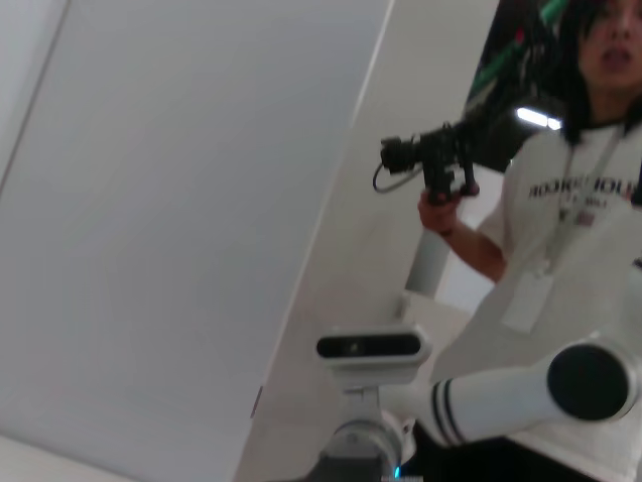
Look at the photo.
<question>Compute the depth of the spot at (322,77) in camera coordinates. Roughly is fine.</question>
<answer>~80 centimetres</answer>
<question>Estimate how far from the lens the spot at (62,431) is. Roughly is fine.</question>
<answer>~76 centimetres</answer>
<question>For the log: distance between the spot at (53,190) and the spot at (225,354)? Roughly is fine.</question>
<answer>~30 centimetres</answer>
